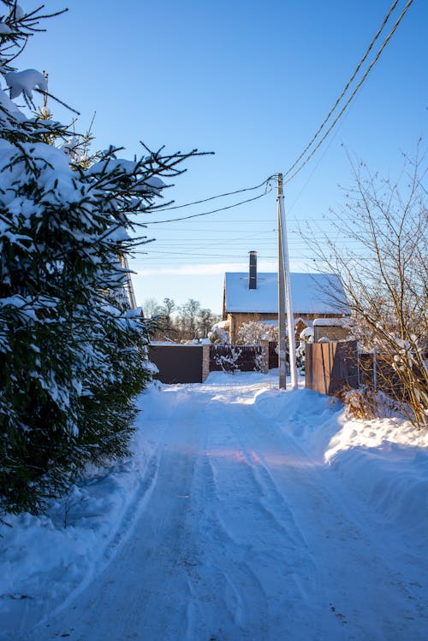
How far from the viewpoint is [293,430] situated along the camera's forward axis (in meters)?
9.12

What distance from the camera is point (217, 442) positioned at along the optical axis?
821 cm

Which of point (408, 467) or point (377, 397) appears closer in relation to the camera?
point (408, 467)

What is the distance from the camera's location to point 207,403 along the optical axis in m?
14.1

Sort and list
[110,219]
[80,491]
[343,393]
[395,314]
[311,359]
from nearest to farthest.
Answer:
[110,219] → [80,491] → [395,314] → [343,393] → [311,359]

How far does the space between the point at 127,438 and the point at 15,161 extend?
3.96 m

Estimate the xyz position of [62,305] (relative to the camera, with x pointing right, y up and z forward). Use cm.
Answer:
(-105, 10, 313)

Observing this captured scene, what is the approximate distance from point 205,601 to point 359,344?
6751 millimetres

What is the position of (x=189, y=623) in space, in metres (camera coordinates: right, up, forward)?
(-0.15, -1.89, 2.83)

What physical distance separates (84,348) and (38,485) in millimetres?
1232

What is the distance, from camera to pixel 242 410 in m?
12.3

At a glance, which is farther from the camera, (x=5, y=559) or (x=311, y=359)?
(x=311, y=359)

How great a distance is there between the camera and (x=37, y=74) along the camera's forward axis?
3.63 meters

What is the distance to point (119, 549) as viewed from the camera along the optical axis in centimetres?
385

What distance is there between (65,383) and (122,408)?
2.43m

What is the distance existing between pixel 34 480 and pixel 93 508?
0.86 meters

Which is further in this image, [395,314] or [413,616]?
[395,314]

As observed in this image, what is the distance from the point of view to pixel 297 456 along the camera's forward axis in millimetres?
7090

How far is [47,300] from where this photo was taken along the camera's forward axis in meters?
3.02

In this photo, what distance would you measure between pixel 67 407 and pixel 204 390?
50.4ft

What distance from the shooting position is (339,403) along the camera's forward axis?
9742mm

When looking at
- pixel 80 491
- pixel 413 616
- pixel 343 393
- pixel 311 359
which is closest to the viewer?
pixel 413 616

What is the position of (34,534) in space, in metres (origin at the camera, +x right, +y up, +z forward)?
(-1.43, -1.71, 3.62)
